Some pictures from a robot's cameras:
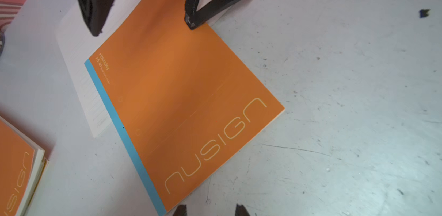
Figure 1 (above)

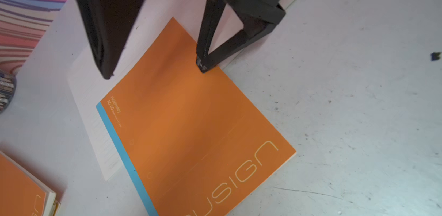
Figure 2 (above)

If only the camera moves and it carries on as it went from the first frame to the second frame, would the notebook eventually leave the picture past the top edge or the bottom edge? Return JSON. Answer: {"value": "the bottom edge"}
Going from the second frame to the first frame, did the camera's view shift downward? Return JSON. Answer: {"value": "yes"}
